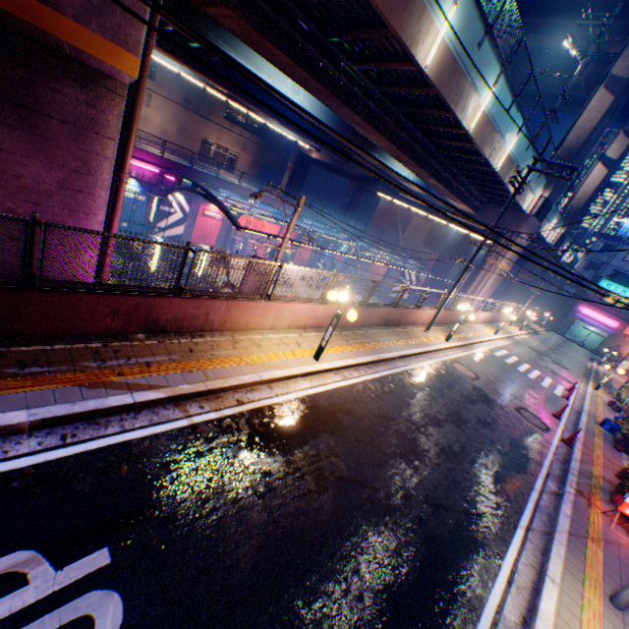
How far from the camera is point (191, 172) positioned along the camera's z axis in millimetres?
27766

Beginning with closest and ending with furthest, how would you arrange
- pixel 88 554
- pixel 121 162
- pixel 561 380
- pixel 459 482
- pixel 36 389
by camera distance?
pixel 88 554 < pixel 36 389 < pixel 121 162 < pixel 459 482 < pixel 561 380

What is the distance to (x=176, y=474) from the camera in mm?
4910

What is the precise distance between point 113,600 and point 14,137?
7074 mm

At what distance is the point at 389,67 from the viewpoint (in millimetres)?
11758

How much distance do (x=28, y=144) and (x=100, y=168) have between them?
1095 mm

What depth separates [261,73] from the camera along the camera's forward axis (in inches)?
630

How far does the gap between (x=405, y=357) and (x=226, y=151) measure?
165 ft

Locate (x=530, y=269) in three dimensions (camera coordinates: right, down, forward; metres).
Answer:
(25.59, -5.31, 37.31)

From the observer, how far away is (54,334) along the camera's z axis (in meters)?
5.93

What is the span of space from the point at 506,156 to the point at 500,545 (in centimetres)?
1985

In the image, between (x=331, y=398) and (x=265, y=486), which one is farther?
(x=331, y=398)

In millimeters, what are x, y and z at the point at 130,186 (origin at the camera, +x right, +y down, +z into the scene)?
(-14832, -10323, 25312)

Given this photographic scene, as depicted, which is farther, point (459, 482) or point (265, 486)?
point (459, 482)

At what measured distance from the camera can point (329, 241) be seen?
136 ft

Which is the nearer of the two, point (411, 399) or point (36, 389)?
point (36, 389)

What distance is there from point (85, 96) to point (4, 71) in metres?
1.05

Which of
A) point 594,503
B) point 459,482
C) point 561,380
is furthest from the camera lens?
point 561,380

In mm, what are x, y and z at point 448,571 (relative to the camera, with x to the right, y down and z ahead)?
(2311, 4427, 5418)

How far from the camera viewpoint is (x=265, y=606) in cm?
393

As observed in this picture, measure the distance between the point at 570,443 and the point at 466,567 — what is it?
10303 mm

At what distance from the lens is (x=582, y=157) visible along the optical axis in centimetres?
2497

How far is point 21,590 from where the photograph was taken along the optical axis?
126 inches
